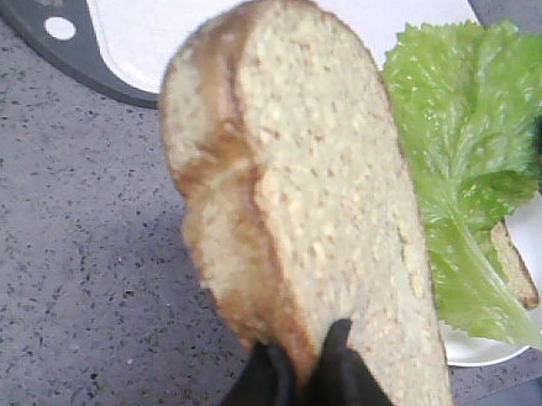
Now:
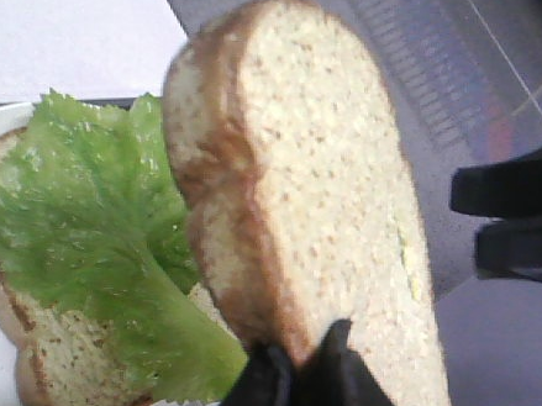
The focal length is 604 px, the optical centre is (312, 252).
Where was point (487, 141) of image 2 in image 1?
out of view
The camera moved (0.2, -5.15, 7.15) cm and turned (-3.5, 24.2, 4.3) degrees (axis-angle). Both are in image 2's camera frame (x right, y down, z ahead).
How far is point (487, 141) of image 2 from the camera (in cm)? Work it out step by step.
Match in image 1: out of view, so can't triangulate
Estimated depth ≈ 71.7 cm
